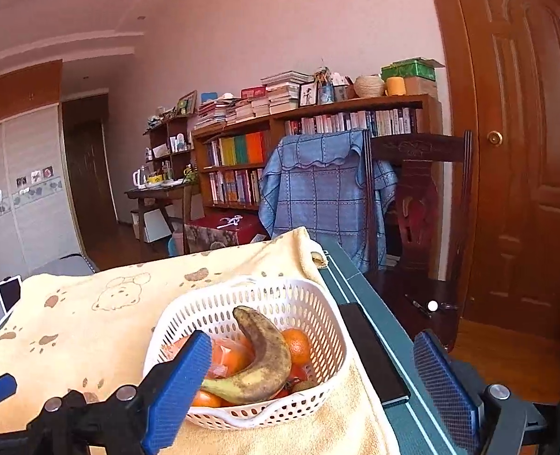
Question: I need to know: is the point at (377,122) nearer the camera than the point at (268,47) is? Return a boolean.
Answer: True

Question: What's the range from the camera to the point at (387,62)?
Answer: Around 116.7 cm

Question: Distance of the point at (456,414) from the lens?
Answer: Around 6.0 cm

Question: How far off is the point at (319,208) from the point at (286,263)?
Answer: Around 77.8 cm

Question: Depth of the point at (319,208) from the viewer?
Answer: Around 122.1 cm

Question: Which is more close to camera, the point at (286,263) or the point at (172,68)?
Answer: The point at (286,263)

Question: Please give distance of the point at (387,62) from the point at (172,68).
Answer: Around 223.5 cm

